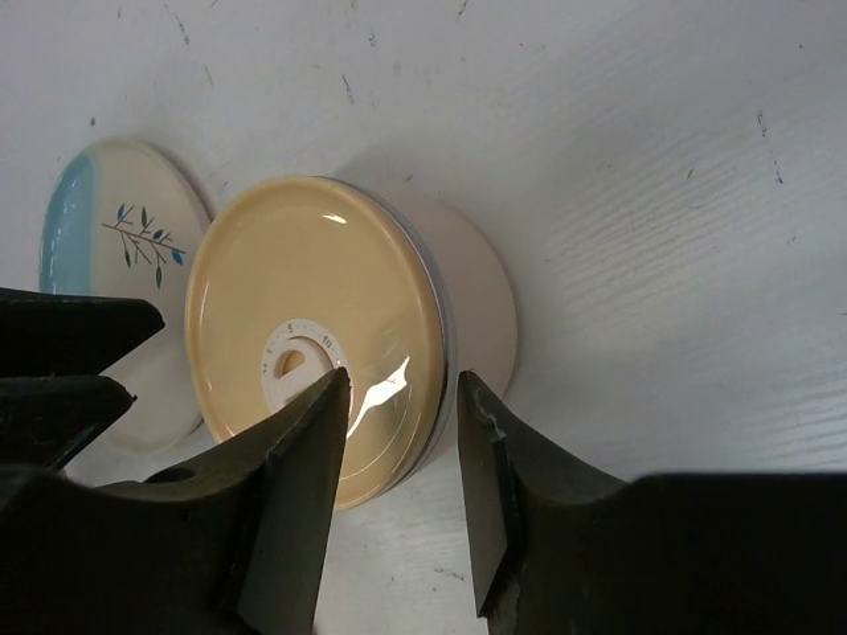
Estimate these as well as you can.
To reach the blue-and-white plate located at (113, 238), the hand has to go left.
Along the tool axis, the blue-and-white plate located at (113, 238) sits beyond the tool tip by 178 millimeters.
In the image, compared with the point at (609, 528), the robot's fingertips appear higher.
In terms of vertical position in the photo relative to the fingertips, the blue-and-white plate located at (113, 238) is further up.
